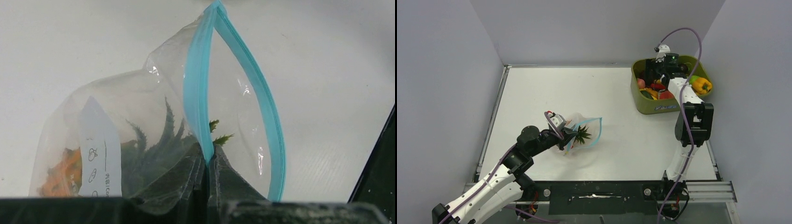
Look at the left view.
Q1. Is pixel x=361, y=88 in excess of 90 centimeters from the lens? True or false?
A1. false

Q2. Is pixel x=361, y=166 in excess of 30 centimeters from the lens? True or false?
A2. true

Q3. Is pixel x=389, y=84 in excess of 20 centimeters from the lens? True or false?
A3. true

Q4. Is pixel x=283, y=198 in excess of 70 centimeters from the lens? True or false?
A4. false

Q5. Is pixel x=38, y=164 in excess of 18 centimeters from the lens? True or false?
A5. true

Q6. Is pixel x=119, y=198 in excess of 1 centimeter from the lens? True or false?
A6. true

